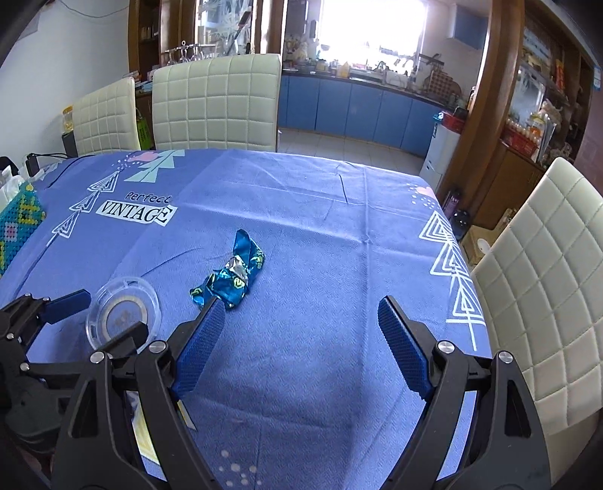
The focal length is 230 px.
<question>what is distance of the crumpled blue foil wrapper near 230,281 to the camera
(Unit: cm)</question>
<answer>Maybe 18.0 cm.</answer>
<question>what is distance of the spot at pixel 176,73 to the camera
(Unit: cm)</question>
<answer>Maybe 45.1 cm.</answer>
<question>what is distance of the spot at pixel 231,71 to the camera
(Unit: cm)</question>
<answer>Maybe 45.6 cm.</answer>
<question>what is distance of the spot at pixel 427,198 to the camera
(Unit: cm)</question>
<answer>Maybe 34.6 cm.</answer>
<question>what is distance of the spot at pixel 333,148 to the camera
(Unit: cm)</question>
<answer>Maybe 238.0 cm.</answer>
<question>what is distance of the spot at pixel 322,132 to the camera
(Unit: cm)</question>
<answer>Maybe 266.6 cm.</answer>
